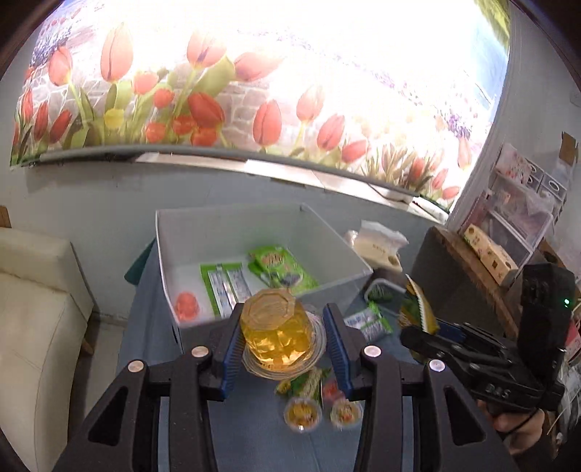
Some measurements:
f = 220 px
white box visible = Yes.
the point at (437,184) camera range = 632 mm.
the point at (381,108) camera distance = 418 mm.
distance from camera to the red jelly cup located at (187,307) = 304 mm.
pixel of the yellow jelly cup = (278,336)
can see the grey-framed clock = No.
